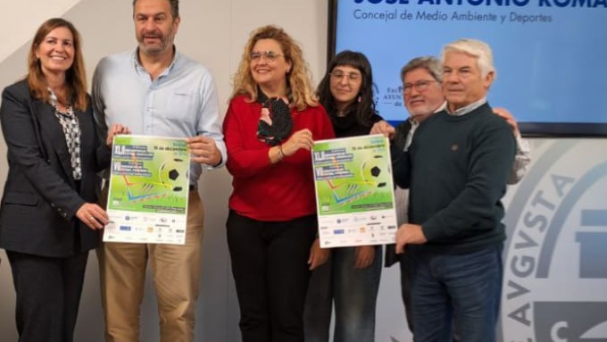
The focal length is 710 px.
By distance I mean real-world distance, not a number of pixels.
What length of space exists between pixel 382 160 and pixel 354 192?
0.17 metres

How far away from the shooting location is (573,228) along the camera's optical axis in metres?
4.12

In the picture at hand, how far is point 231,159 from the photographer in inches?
114

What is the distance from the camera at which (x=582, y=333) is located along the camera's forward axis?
4.17 metres

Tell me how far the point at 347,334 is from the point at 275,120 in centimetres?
103

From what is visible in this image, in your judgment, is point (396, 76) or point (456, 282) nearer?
point (456, 282)

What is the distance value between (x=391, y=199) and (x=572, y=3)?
1875 millimetres

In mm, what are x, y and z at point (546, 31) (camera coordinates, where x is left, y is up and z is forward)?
(-1308, 755, 3962)

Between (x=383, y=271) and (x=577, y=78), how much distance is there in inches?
58.6

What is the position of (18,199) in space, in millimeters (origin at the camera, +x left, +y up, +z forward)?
(1087, -109, 2616)

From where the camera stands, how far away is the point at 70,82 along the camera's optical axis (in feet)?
9.06

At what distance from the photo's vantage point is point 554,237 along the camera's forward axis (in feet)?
13.5

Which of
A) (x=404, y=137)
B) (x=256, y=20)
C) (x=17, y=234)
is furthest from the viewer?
(x=256, y=20)

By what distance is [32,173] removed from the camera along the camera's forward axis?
2.59 metres

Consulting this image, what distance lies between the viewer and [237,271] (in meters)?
3.00

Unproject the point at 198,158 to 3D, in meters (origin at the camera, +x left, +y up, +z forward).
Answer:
(0.42, 0.05, 2.83)

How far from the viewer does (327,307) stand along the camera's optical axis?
324 centimetres

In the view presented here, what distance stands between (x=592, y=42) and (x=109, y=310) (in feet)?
9.54

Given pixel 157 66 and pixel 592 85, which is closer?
pixel 157 66

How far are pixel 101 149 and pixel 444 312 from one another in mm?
1498

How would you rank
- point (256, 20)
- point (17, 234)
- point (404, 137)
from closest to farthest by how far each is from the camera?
point (17, 234)
point (404, 137)
point (256, 20)

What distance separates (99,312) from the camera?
3743mm

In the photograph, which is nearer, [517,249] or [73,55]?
[73,55]
